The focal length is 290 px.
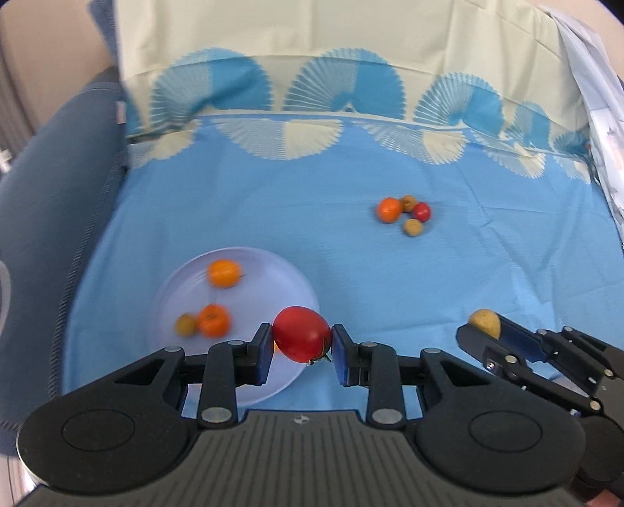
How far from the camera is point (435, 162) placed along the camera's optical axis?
497 mm

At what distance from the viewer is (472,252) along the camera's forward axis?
38.6 centimetres

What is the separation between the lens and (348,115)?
547 millimetres

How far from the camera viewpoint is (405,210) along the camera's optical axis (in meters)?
0.417

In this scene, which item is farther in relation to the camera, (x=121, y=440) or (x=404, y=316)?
(x=404, y=316)

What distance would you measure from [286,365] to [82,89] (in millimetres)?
693

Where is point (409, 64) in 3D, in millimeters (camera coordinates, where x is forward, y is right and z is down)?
(478, 220, -411)

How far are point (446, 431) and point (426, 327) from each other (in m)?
0.297

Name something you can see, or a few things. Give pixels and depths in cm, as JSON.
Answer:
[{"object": "red tomato", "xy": [302, 334], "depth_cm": 13.5}, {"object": "pale lilac plate", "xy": [273, 273], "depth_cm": 34.6}]

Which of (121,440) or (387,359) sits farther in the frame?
(387,359)

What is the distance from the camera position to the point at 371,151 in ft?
1.633

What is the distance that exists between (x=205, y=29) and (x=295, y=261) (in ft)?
1.493

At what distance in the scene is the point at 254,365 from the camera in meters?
0.098

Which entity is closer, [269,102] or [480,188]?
[480,188]

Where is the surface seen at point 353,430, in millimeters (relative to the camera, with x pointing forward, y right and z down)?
(55, 11, 37)

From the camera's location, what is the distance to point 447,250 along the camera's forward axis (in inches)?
15.25

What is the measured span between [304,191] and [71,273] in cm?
36.7

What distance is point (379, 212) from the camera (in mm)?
405
